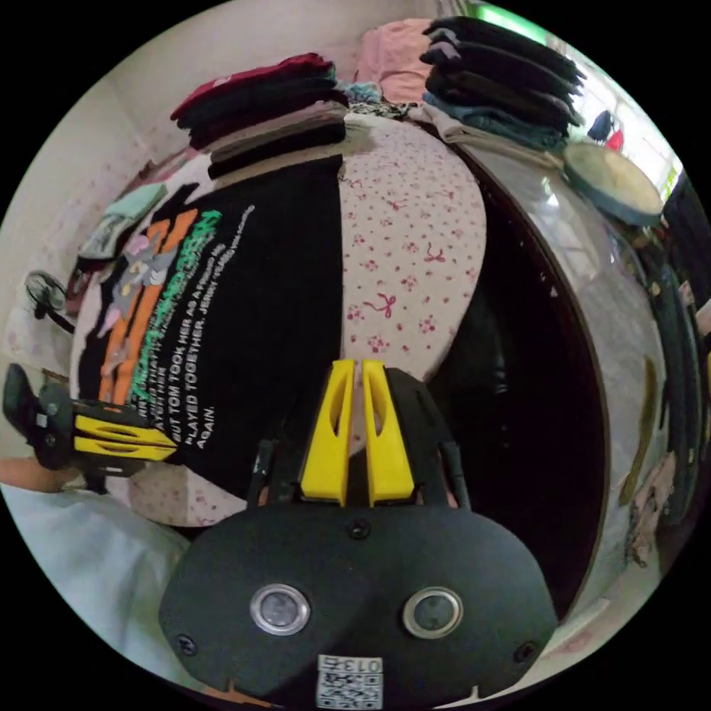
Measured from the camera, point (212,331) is 21 centimetres away.
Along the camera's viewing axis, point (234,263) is 23 centimetres out.
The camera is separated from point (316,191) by 27 centimetres.
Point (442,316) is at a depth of 19 centimetres.
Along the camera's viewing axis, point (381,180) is 27 centimetres out.
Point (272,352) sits 20 centimetres from the camera.
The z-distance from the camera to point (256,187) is 30 centimetres.
